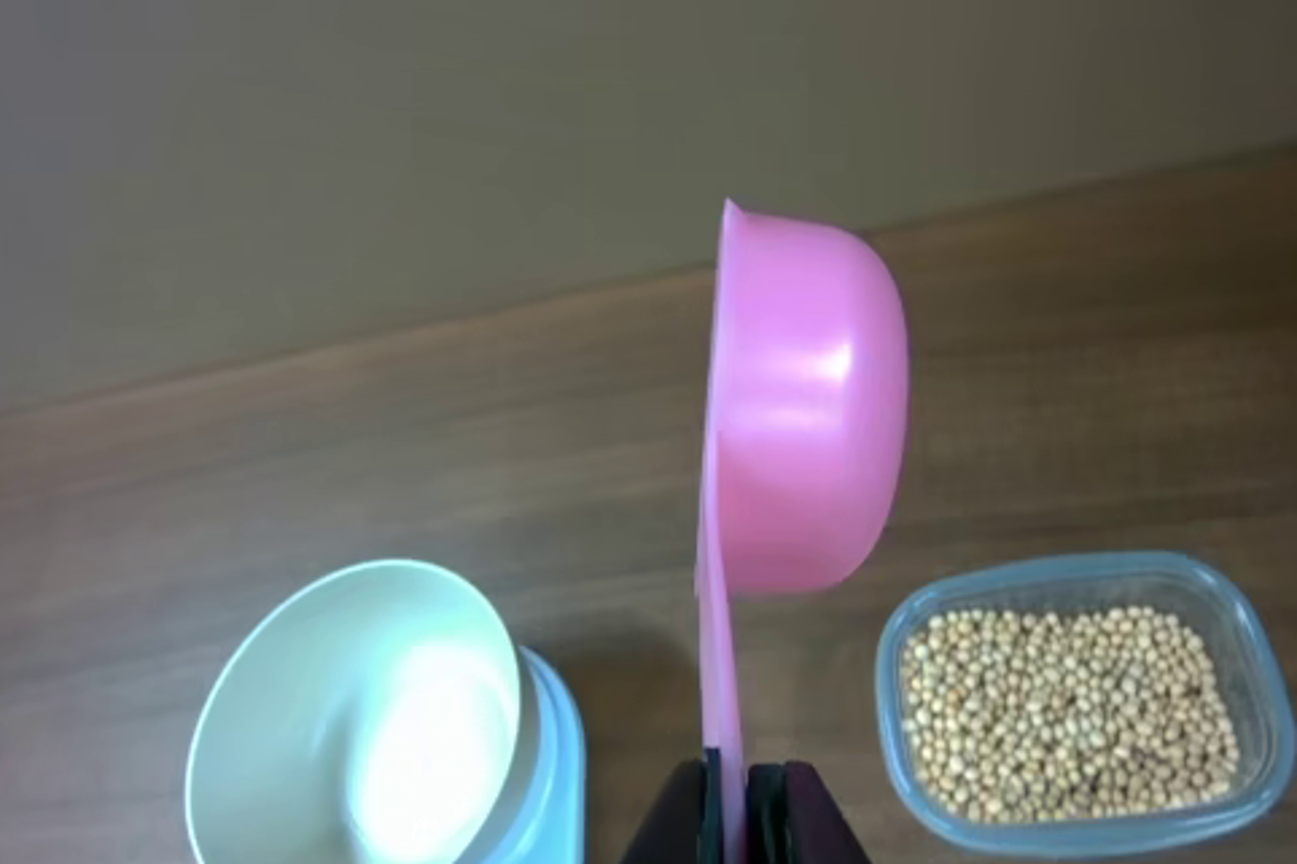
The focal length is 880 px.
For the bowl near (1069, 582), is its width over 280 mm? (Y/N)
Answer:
N.
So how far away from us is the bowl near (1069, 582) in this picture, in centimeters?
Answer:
About 38.8 cm.
